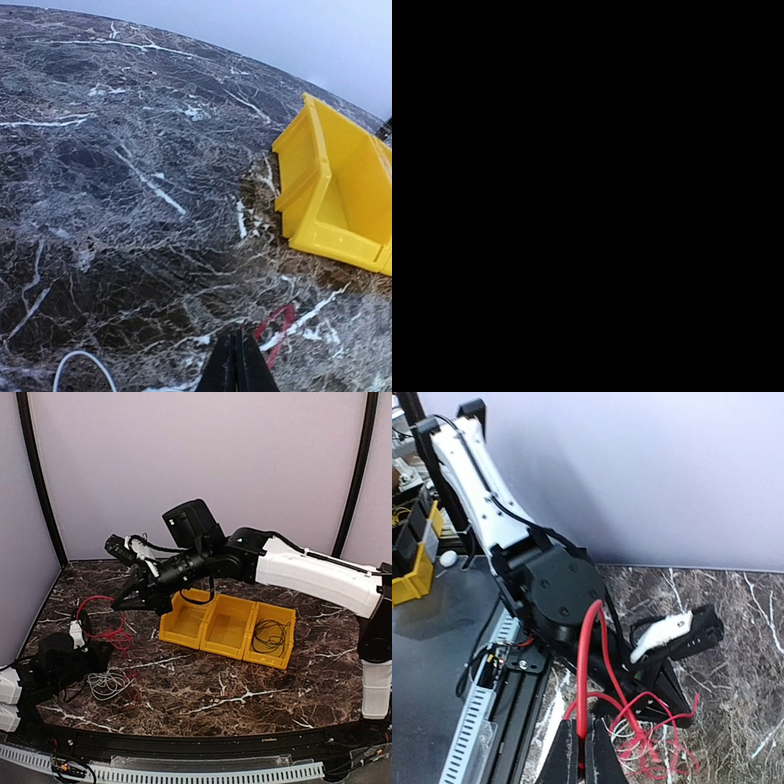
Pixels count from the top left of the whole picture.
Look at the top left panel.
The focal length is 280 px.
Projected onto the approach axis, the distance from the fingertips to the yellow bins located at [347, 204] comes to 24 centimeters.
To be in line with the yellow bins located at [347, 204], the fingertips should slide 14 centimeters to the right.
